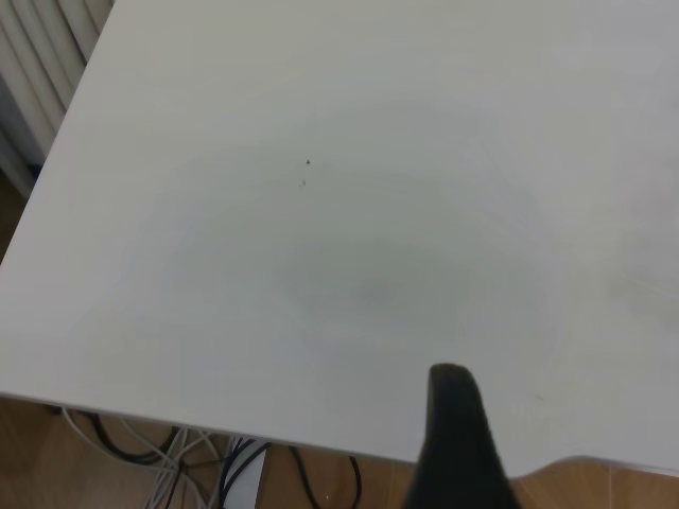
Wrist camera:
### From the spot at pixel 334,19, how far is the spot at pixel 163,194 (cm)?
Approximately 24.7 cm.

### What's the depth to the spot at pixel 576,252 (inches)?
21.2 in or so.

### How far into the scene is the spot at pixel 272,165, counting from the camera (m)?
Depth: 0.570 m.

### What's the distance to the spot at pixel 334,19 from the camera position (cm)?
It's roughly 64.2 cm from the lens.

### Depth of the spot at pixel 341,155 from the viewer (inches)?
About 22.7 in from the camera.

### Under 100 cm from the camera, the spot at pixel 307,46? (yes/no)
Yes.

